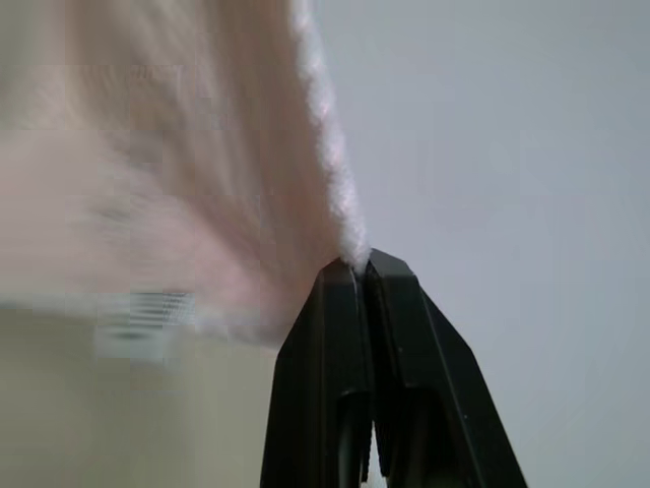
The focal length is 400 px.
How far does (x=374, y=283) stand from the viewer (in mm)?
78

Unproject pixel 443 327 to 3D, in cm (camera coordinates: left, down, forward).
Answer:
(-2.2, 1.5, 7.1)

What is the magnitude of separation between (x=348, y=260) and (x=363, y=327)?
2.1 cm

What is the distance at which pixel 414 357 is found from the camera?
6.2cm

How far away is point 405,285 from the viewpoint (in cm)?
7.6

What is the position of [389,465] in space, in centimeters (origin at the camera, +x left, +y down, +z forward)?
(-1.2, 4.0, 7.2)

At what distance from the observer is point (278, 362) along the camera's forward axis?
68 millimetres

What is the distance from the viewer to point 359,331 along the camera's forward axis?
67 mm

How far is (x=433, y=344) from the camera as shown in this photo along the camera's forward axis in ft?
0.216

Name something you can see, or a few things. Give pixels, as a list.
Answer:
- towel (153, 173)

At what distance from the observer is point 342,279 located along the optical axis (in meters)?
0.079

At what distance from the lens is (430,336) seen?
6.7 centimetres
